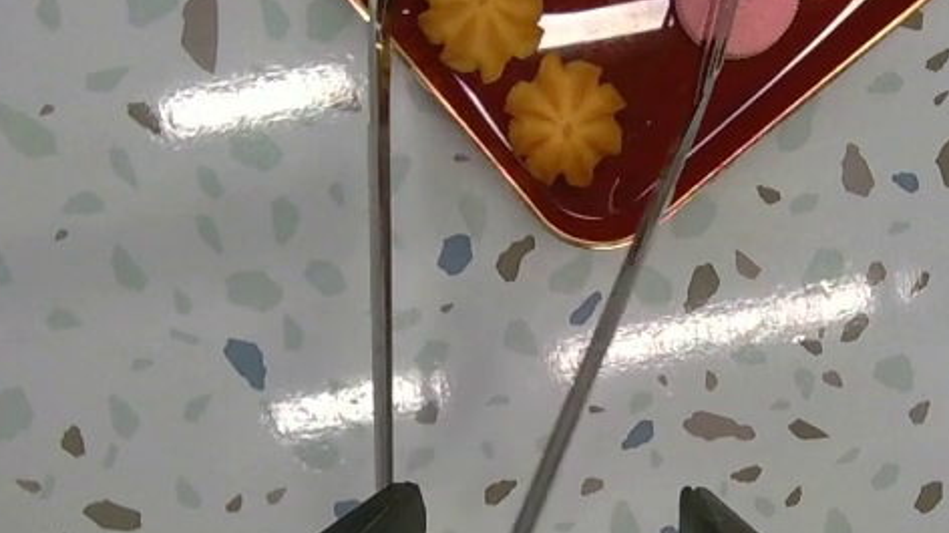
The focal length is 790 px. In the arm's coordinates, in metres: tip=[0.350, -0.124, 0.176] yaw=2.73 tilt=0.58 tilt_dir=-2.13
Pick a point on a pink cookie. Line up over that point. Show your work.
Pink cookie: at (769, 1)
Going straight down, the gripper lands at: (525, 319)
Gap right in the image ≈ 0.084 m
Gap up in the image ≈ 0.114 m
Image right, in the arm's axes = (cos(yaw), sin(yaw)) = (cos(2.73), sin(2.73)) = (-0.916, 0.400)
Image up, in the arm's axes = (-sin(yaw), cos(yaw)) = (-0.400, -0.916)
Move = gap right × image right + gap up × image up = 0.084 × (-0.916, 0.400) + 0.114 × (-0.400, -0.916) = (-0.123, -0.071) m
New position = tip + move = (0.350, -0.124) + (-0.123, -0.071) = (0.227, -0.195) m
Distance to move = √((-0.123)² + (-0.071)²) = 0.142 m
Lined up to begin with (within 0.02 m)? 0.142 ≥ 0.02, so no
